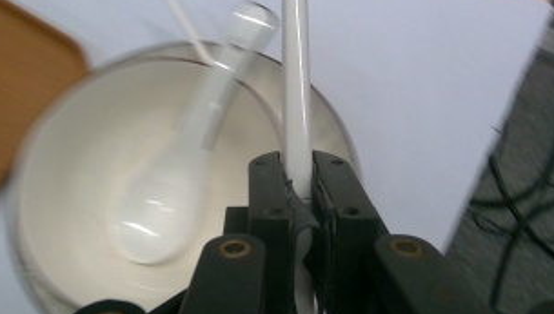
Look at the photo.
<question>Which one is closer up, the spot at 436,229 or the spot at 500,265?</question>
<answer>The spot at 436,229</answer>
<question>The spot at 500,265 and the spot at 213,313: distance? No need to be exact. Write numbers in words.</question>
<answer>One thousand eleven millimetres</answer>
<question>does the camera sit more than 400 millimetres from the spot at 153,206
True or false?</question>
<answer>False</answer>
<question>The spot at 533,193 is how far from the camera? No need to be exact. Write numbers in words.</question>
<answer>Nine hundred sixty-nine millimetres</answer>
<question>From this vantage point, how far off is the spot at 213,313? No need to be exact. Write numbers in words.</question>
<answer>Fifty-five millimetres</answer>
<question>What depth does the camera see the spot at 249,60 at? No need to be exact. Write numbers in words.</question>
<answer>One hundred seventy-seven millimetres</answer>
